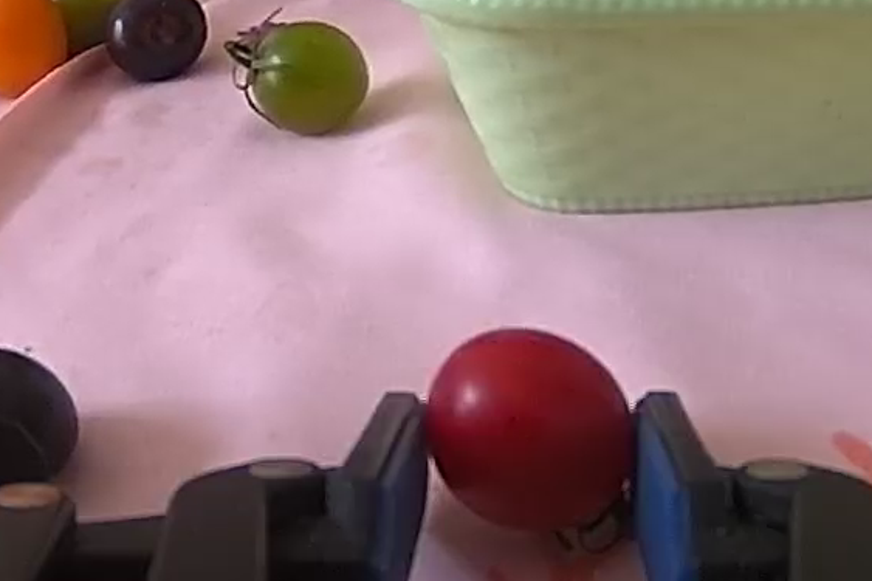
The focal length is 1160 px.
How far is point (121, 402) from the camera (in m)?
0.19
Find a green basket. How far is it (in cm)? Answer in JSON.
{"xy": [855, 85], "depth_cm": 22.1}
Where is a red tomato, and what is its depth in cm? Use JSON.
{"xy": [528, 422], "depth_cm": 13.8}
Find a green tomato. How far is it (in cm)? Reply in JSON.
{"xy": [304, 72], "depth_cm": 27.5}
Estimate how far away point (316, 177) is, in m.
0.26
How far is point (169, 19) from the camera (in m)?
0.32
